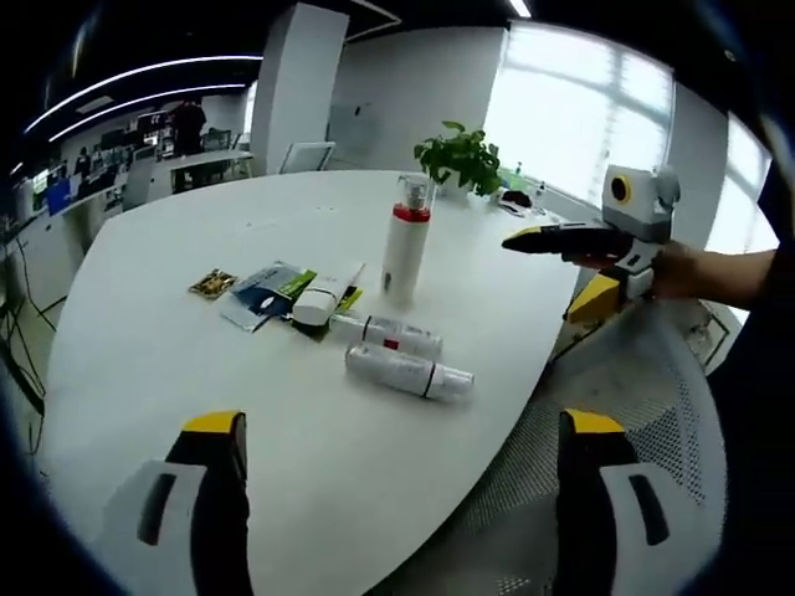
The longest side of the bottle located at (429,379) is approximately 12.3 centimeters.
Between the potted plant located at (465,154) and the bottle located at (429,379), the one more in the foreground is the bottle.
The real width of the bottle located at (429,379) is roughly 3.3 centimeters.
